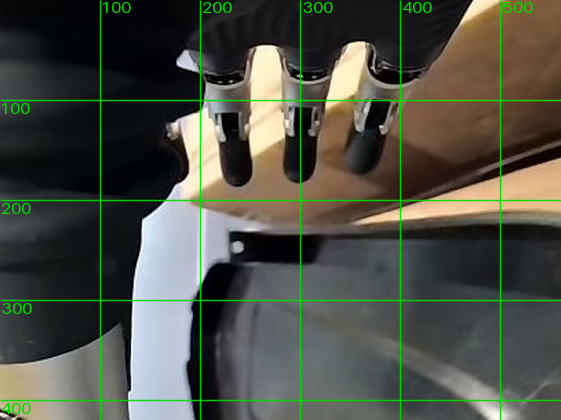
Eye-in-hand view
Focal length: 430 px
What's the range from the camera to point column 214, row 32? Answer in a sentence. From where the picture was taken, point column 214, row 32 is about 0.085 metres away.
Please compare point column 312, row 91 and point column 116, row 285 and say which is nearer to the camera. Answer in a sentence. The nearer to the camera, of point column 312, row 91 and point column 116, row 285, is point column 116, row 285.
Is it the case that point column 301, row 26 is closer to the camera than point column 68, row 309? nope
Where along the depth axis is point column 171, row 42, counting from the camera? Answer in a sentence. Point column 171, row 42 is at a depth of 0.055 metres.
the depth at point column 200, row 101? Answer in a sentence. The distance from the camera to point column 200, row 101 is 0.067 metres.
